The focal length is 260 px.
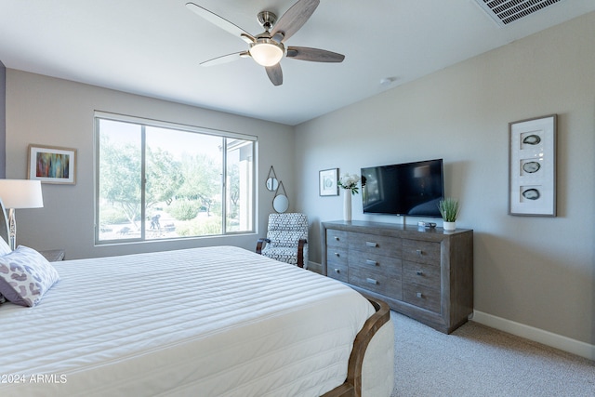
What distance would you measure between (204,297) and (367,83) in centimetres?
306

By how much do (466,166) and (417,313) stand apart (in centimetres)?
160

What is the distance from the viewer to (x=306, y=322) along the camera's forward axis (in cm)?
121

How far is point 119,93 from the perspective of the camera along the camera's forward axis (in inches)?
138

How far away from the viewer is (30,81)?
2982mm

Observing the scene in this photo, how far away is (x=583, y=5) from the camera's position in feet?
6.41

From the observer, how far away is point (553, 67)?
2.22 metres

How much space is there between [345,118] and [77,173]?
375cm

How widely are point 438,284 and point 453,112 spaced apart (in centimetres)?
184

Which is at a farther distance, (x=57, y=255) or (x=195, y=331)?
(x=57, y=255)

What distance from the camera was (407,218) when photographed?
3.24m

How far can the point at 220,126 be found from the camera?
4336 millimetres

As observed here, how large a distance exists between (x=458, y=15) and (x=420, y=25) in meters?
0.27

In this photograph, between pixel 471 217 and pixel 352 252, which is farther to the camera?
pixel 352 252

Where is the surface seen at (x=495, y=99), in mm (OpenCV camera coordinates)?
(1932, -973, 2545)

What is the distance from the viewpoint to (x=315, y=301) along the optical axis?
1.32 metres

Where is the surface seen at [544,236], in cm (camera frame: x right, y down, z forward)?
(214, 33, 225)

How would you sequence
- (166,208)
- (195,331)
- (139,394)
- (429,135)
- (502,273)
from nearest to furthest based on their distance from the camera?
(139,394)
(195,331)
(502,273)
(429,135)
(166,208)

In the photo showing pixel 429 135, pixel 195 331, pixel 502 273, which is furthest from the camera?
pixel 429 135

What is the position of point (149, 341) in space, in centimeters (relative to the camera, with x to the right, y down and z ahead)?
(-54, 52, 95)

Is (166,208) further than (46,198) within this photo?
Yes

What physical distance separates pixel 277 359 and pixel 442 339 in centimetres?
192

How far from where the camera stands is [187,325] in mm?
1065
